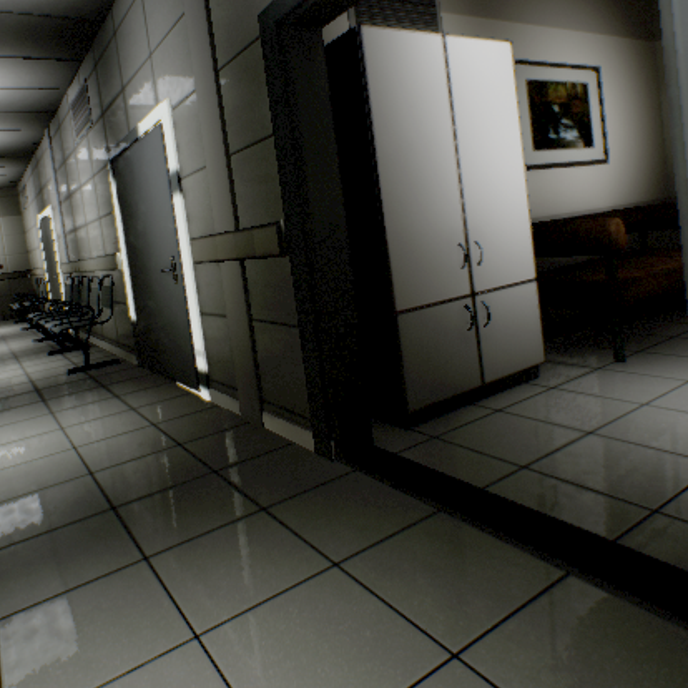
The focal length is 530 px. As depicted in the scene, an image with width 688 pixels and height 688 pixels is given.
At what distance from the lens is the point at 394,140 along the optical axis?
2.73 meters

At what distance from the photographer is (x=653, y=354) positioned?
3941mm

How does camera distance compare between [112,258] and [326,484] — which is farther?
[112,258]

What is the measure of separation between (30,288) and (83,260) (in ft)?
24.8

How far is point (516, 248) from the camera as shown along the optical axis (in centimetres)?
339

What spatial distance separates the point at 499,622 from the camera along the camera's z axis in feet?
5.33

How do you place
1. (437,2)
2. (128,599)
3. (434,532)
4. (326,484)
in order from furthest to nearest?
(437,2), (326,484), (434,532), (128,599)

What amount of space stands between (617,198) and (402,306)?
356 centimetres

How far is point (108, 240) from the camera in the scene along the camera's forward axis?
18.1 ft

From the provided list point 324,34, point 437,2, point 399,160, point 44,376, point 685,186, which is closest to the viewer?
point 685,186

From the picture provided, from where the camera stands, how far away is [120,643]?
1605mm

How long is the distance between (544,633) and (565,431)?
1402 mm

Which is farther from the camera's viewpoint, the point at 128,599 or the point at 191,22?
the point at 191,22

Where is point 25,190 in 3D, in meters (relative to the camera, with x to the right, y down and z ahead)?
(-7.08, -3.41, 10.63)

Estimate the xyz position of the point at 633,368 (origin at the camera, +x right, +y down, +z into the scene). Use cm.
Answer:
(179, 11, 370)

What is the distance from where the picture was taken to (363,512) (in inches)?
87.4

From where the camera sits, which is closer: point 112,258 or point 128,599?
point 128,599

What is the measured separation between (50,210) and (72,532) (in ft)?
25.2

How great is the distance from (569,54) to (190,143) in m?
3.55

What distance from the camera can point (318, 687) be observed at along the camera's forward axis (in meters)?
1.44

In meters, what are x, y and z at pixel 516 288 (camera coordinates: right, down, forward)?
(1.03, -0.37, 3.41)

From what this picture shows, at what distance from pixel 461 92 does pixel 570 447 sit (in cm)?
195

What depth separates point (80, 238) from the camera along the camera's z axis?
6758 mm
